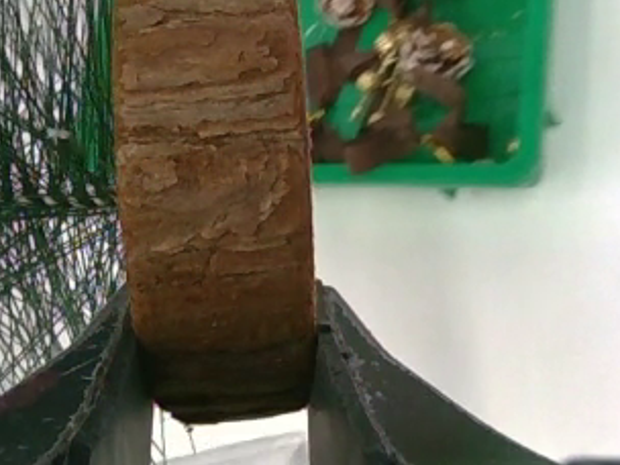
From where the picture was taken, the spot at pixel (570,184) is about 47 centimetres away.
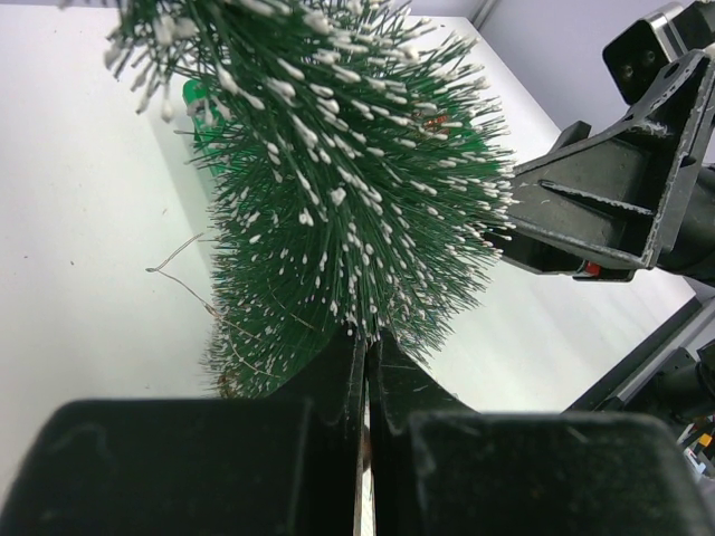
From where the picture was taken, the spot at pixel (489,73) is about 85 centimetres away.
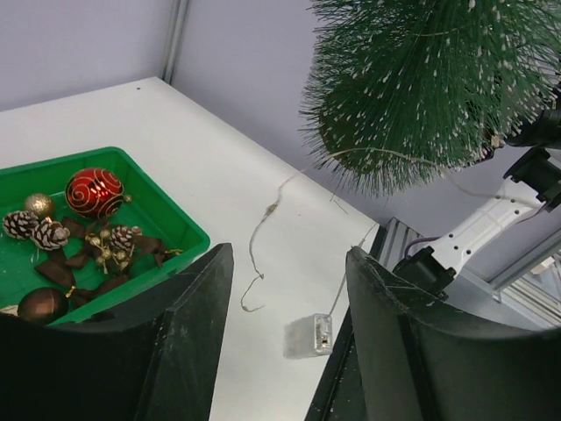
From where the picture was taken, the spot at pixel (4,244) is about 44 centimetres away.
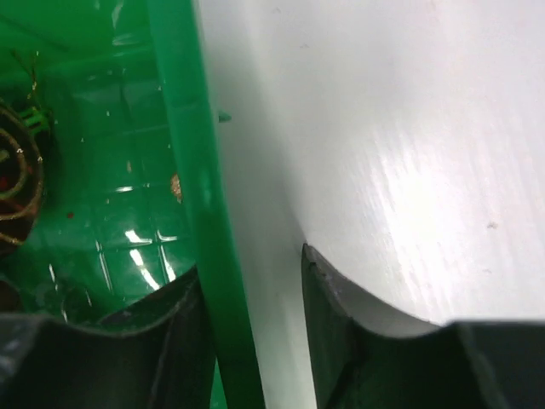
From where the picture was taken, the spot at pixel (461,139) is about 14 centimetres away.
